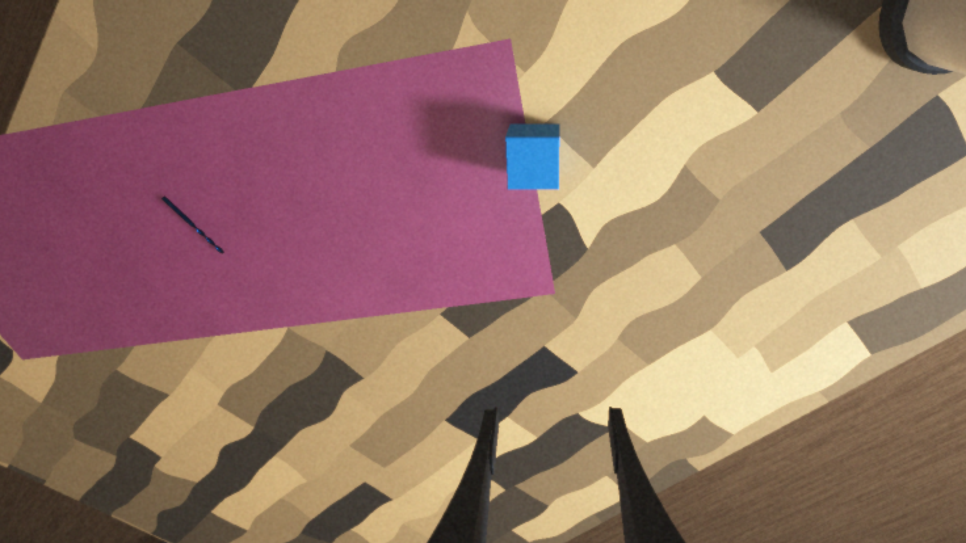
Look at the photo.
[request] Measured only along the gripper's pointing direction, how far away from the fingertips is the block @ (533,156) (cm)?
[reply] Along where the gripper points, the separation between its tips and the block @ (533,156) is 30 cm.
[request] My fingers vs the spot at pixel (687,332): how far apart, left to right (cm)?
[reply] Lining my fingers up with the spot at pixel (687,332) takes a sideways move of 15 cm to the right.
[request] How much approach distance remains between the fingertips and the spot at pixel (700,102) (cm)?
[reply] The fingertips would come level with the spot at pixel (700,102) after a forward move of 33 cm.
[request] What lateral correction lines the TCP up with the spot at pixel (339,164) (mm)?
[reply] The off-center distance of the spot at pixel (339,164) from the gripper centerline is 183 mm to the left.
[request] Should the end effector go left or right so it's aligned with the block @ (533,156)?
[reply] In this image, the block @ (533,156) sits on the gripper's left.
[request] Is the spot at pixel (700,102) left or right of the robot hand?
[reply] The lateral correction needed for the spot at pixel (700,102) is to the right.
